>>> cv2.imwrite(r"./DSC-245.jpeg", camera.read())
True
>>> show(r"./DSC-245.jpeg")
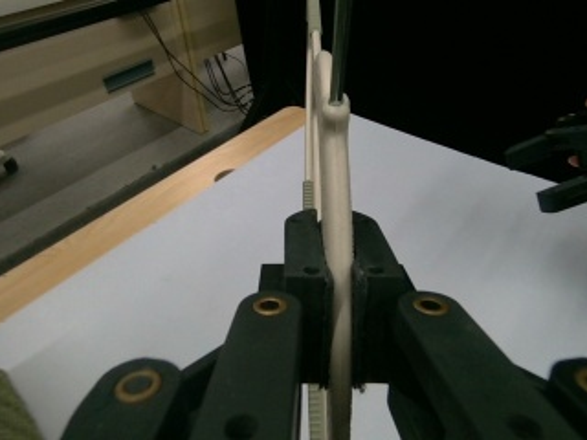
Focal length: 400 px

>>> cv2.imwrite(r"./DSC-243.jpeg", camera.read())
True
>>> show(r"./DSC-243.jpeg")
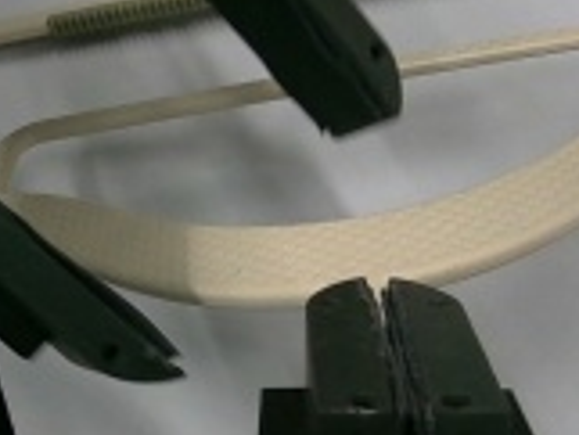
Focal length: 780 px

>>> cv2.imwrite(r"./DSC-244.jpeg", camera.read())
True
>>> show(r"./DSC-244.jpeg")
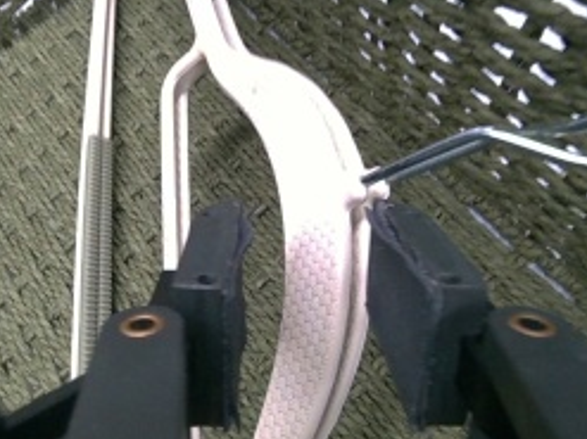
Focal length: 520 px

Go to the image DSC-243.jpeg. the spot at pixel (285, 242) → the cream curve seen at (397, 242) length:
0.016 meters
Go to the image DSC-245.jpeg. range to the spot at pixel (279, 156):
0.630 meters
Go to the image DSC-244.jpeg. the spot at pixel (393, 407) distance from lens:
0.176 meters
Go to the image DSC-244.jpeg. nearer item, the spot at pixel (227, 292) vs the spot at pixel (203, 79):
The spot at pixel (227, 292)
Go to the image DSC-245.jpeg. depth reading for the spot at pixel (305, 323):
0.079 meters
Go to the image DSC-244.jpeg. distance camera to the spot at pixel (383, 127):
0.211 meters
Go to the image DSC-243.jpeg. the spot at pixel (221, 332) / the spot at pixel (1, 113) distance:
0.093 meters
